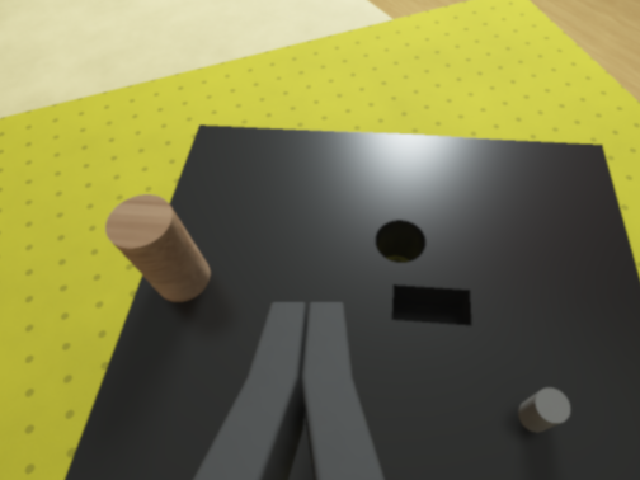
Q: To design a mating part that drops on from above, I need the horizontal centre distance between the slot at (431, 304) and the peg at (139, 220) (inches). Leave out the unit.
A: 4.1
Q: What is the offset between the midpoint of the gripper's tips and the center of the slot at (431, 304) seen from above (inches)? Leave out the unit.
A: 2.0
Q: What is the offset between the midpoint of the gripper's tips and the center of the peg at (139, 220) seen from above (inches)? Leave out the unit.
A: 2.9
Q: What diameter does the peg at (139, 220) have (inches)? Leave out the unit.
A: 0.9
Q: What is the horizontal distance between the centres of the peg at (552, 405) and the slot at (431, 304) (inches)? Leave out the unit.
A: 2.1
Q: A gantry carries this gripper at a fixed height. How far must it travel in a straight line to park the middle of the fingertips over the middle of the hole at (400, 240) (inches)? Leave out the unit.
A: 2.7
